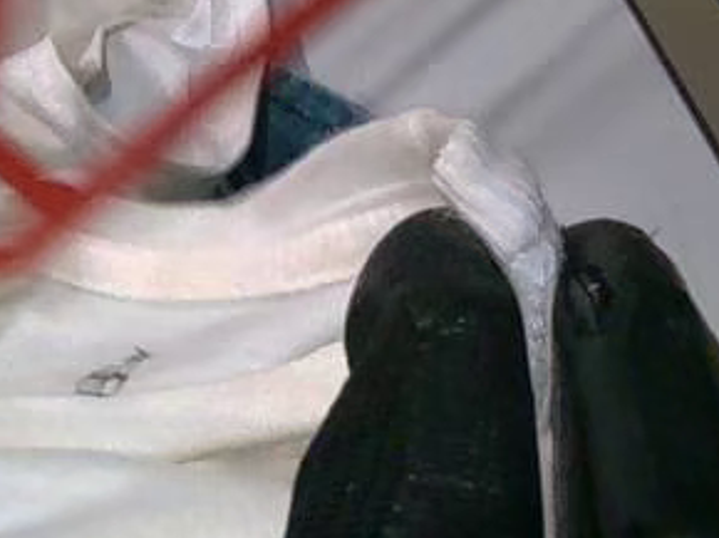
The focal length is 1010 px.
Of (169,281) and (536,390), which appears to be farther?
(169,281)

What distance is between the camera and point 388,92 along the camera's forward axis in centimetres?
21.6

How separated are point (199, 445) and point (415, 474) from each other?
0.267ft

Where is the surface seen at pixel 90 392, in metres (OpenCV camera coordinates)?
(-0.044, 0.020, 0.169)

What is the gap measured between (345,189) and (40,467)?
6.0 cm

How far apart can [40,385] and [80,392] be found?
16 millimetres

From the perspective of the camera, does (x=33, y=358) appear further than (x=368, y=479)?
Yes

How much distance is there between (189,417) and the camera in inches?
5.61

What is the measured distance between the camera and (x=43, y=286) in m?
0.20

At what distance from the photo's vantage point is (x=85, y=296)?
195 mm

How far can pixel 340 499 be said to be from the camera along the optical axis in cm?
6.5

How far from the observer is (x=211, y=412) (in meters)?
0.14

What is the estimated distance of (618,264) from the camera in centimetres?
7.9

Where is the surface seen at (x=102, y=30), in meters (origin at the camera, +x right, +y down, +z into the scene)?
(-0.062, -0.057, 0.242)

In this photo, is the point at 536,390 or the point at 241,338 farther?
the point at 241,338

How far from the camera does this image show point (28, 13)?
24.2 centimetres

